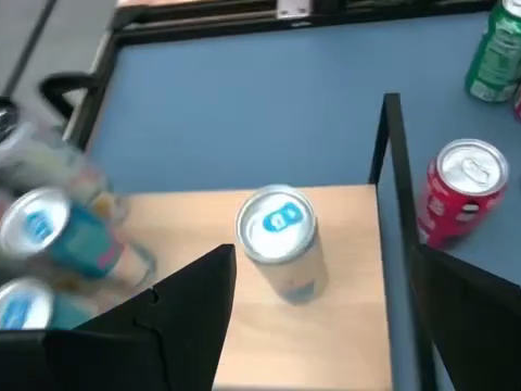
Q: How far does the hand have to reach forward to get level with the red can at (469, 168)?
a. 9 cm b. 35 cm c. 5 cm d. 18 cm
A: d
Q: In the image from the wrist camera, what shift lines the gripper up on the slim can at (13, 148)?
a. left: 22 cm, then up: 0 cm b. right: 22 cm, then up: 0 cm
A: a
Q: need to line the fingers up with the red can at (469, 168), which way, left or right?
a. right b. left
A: a
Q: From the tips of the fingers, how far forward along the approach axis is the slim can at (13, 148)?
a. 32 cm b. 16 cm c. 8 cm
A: b
